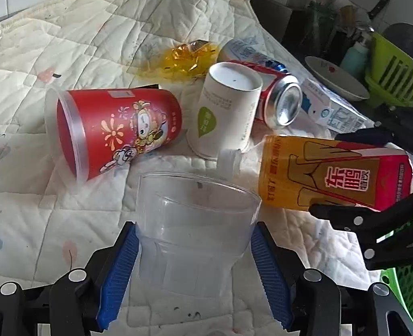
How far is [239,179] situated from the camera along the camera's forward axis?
0.248 meters

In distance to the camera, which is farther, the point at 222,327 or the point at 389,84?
the point at 389,84

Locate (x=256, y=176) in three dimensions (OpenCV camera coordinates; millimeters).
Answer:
(52, 9, 256)

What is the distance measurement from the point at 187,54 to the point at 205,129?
0.161 m

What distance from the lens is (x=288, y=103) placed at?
25.7 cm

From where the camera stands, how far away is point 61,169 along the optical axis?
0.206 meters

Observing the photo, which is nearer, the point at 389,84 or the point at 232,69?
the point at 232,69

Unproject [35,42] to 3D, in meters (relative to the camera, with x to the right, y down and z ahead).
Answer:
(-0.223, -0.166, 0.238)

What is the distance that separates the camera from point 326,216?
0.178m

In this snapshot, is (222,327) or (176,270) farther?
(222,327)

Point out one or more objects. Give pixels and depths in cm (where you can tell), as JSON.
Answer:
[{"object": "yellow wrapper", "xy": [181, 63], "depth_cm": 33.1}, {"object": "clear cup", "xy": [193, 226]}, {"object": "can", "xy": [282, 98], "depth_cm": 24.4}]

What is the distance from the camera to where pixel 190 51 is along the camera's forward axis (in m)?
0.339

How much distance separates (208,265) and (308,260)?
133 mm

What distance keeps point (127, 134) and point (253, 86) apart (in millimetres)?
123

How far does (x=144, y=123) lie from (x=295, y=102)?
17.0 cm

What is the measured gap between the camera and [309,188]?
0.183 meters

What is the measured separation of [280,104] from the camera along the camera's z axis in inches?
9.69

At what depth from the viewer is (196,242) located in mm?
112
